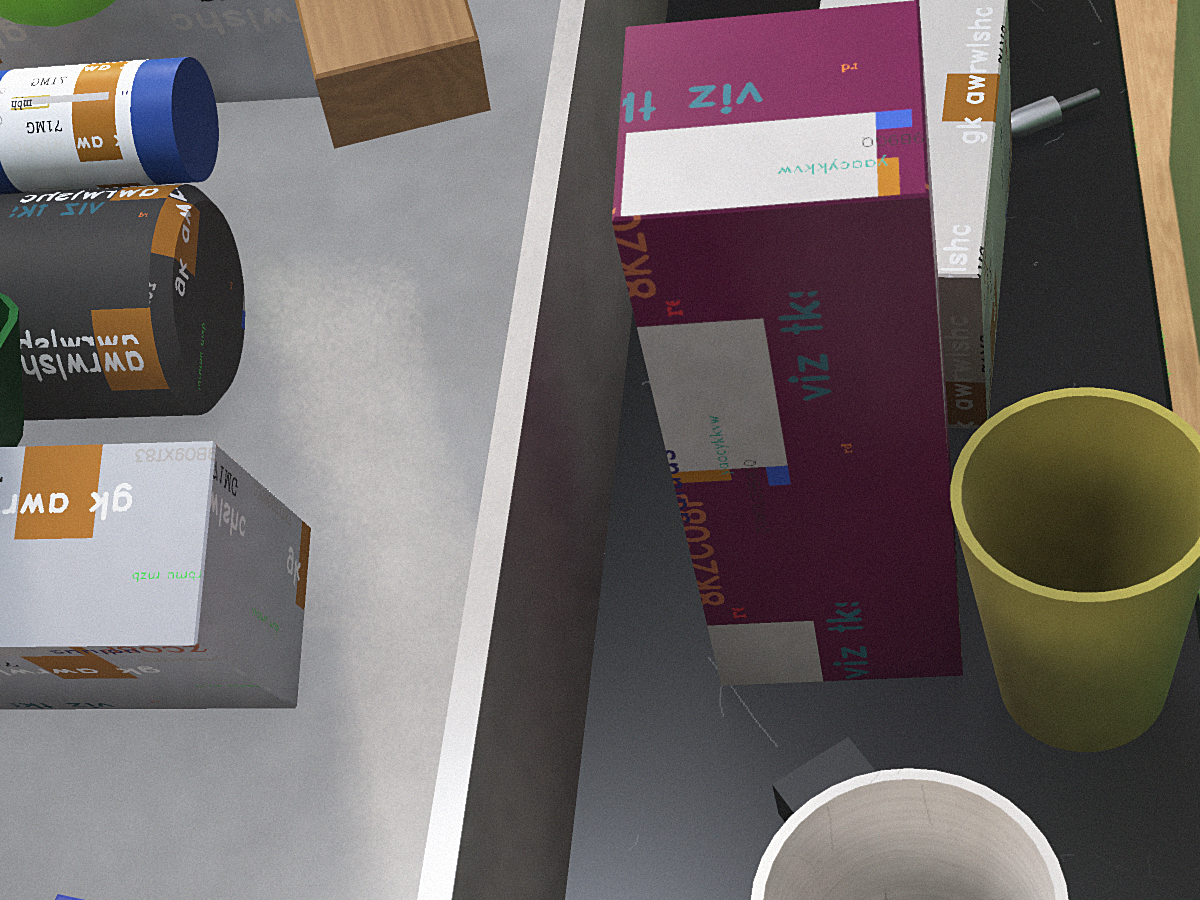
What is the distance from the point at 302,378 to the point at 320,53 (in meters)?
0.121

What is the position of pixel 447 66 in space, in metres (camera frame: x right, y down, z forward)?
(-0.054, -0.136, 0.764)

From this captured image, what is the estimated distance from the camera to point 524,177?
844mm

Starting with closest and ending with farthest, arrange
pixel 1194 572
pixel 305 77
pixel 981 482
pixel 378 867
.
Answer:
1. pixel 1194 572
2. pixel 981 482
3. pixel 378 867
4. pixel 305 77

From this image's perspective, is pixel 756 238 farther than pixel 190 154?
No

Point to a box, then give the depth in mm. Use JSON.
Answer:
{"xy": [796, 334], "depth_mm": 553}

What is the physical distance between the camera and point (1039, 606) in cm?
58.2

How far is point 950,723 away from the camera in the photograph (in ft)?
2.194

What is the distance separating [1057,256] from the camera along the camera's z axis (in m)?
0.778

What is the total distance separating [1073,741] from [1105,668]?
0.168 feet

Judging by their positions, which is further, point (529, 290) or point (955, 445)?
point (955, 445)

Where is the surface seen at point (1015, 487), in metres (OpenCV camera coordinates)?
(0.122, 0.011, 0.634)

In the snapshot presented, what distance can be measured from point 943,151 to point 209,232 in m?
0.261

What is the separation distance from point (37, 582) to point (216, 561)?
5.3cm

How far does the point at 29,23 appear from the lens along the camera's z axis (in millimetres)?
816

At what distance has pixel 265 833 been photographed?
68.2 centimetres

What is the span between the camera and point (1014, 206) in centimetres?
79.6

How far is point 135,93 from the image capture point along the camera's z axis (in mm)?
744
